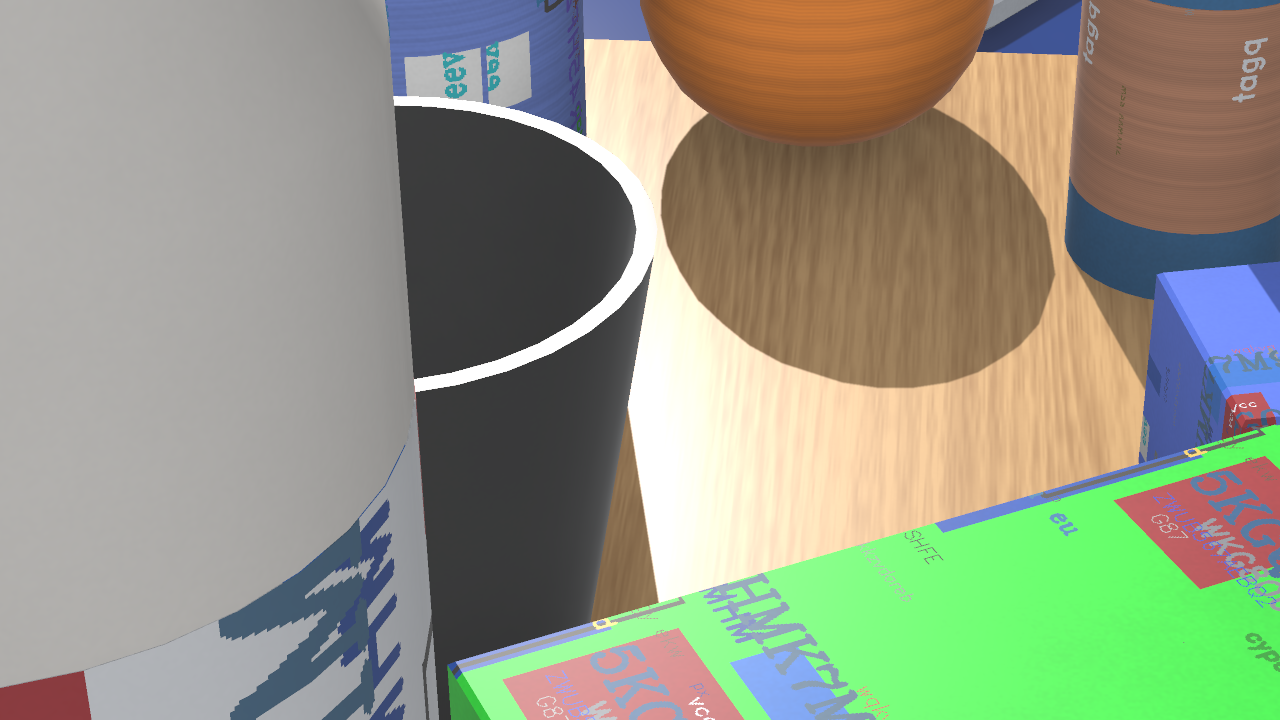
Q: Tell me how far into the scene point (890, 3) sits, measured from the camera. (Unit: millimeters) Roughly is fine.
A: Approximately 551 mm.
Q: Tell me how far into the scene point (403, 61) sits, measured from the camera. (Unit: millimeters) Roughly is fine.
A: Approximately 542 mm.
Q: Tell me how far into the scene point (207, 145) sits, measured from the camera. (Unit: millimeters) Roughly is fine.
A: Approximately 214 mm.
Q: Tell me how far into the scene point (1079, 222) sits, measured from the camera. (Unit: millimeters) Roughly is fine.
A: Approximately 548 mm.
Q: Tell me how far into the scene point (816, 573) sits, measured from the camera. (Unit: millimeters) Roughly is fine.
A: Approximately 366 mm.
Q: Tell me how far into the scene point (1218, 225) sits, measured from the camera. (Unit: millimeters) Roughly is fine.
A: Approximately 532 mm.
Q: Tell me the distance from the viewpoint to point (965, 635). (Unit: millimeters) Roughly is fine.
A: Approximately 356 mm.
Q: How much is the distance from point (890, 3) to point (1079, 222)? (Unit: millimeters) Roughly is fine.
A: Approximately 54 mm.
